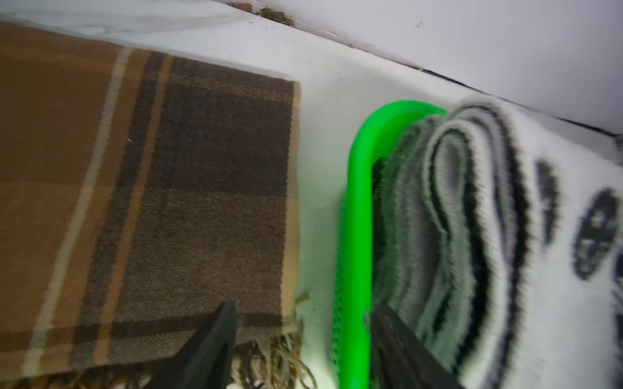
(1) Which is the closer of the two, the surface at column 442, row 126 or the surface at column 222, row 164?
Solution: the surface at column 442, row 126
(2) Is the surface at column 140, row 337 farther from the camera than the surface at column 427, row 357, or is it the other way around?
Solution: the surface at column 140, row 337
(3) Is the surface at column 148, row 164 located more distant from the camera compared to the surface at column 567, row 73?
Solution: nope
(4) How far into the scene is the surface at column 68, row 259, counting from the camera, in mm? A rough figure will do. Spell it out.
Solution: one hundred thirty-five millimetres
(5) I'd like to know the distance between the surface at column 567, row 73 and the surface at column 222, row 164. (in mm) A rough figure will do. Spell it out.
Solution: five hundred four millimetres
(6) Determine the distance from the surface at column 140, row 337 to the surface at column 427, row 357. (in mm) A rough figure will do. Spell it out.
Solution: one hundred fifty-nine millimetres
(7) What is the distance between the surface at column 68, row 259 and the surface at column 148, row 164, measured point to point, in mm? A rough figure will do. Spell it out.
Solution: seventy-one millimetres
